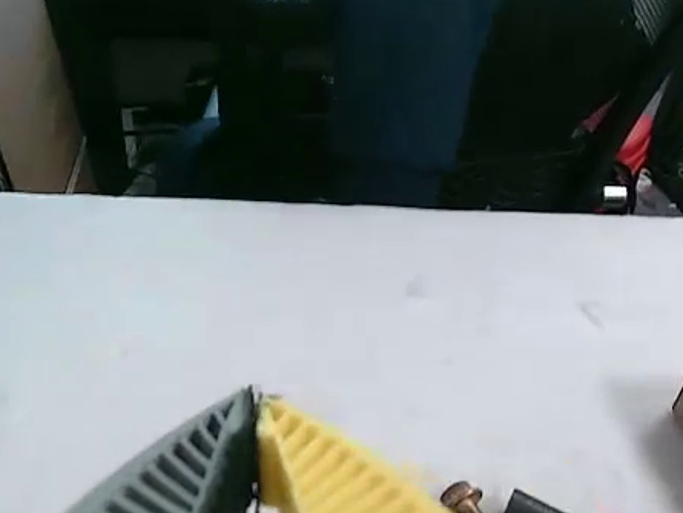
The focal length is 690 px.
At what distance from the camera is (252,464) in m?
0.115

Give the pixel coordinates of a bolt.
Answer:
(478, 510)

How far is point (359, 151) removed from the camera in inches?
29.34

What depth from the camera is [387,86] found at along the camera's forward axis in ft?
2.262

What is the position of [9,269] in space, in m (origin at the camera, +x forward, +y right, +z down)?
(0.495, -0.242, 0.009)

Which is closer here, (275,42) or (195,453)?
(195,453)

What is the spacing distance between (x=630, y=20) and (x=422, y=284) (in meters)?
0.511

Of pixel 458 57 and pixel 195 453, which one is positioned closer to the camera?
pixel 195 453

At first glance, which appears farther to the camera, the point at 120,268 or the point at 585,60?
the point at 585,60

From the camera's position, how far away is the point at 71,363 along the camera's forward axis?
424 mm

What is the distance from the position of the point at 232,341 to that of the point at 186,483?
1.143 feet

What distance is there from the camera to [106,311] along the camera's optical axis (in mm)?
461

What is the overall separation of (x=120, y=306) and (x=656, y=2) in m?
0.693

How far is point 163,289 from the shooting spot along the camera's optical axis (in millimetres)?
480

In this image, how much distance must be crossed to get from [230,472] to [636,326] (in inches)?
17.21

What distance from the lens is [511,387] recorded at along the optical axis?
16.87 inches

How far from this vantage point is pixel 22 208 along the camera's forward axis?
0.562 m

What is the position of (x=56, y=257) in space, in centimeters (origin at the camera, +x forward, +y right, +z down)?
(50.5, -21.2, 0.1)
